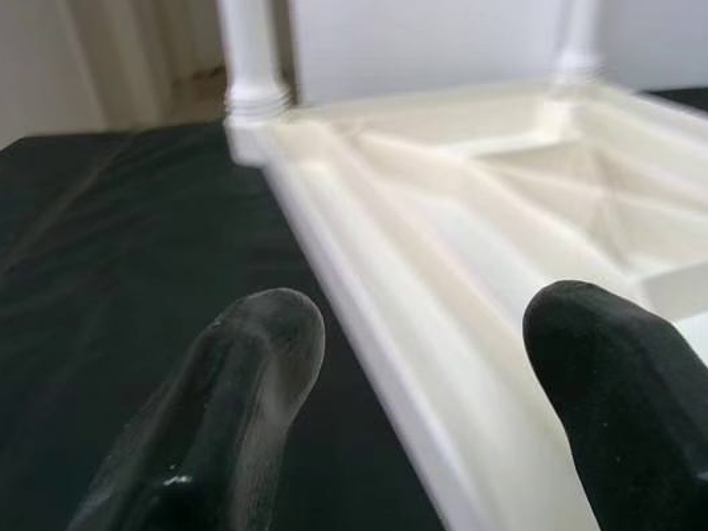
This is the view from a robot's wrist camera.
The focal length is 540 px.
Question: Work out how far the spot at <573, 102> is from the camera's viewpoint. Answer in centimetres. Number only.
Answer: 47.7

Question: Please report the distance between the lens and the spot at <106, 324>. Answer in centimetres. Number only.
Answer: 27.7

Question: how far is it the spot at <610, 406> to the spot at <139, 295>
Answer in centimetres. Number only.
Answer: 27.0

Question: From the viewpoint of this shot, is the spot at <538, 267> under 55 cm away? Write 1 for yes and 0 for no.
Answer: 1

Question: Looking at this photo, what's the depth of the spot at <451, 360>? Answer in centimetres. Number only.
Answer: 22.3

